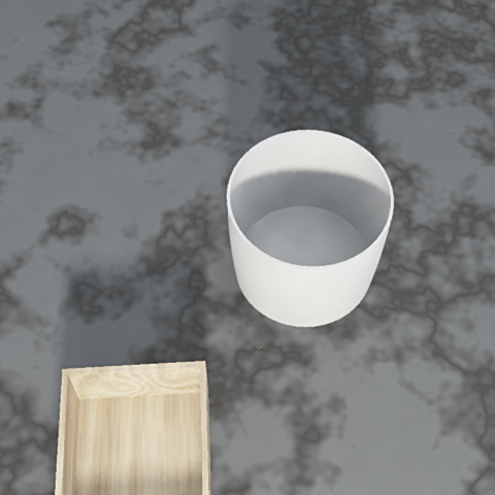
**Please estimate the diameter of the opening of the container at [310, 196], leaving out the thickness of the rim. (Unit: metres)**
0.070 m

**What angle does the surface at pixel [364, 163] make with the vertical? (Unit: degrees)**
0 deg

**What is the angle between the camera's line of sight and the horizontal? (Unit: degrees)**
59 deg

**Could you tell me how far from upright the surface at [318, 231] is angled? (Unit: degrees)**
90 deg

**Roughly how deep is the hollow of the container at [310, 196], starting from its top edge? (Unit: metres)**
0.058 m

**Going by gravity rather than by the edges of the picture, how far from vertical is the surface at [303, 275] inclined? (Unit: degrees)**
0 deg

